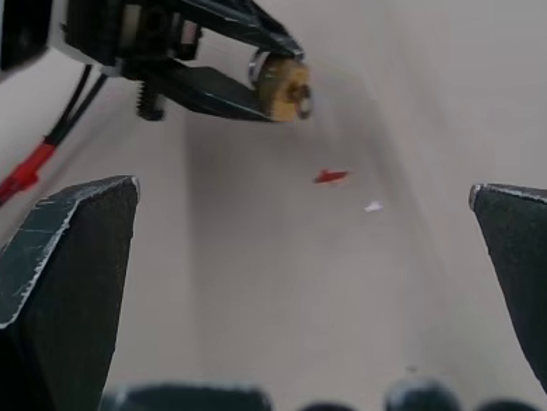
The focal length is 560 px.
The distance between the camera and the point at (262, 199) comes out to 25.7 centimeters.
Between the point at (366, 180) and the point at (114, 277), the lens is nearest to the point at (114, 277).
In camera coordinates, the point at (300, 334) has a depth of 21.2 centimeters.
